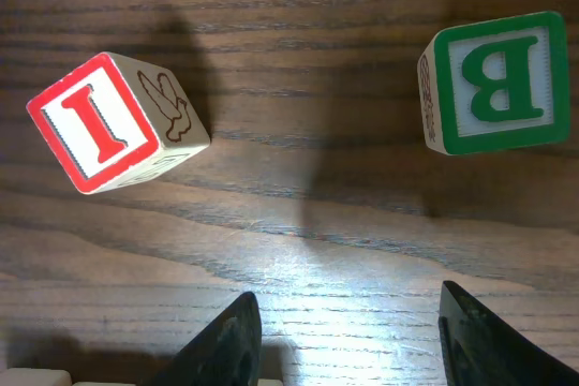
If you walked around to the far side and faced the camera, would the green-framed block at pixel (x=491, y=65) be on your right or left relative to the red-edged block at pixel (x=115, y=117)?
left
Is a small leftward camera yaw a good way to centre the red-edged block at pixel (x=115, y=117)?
yes
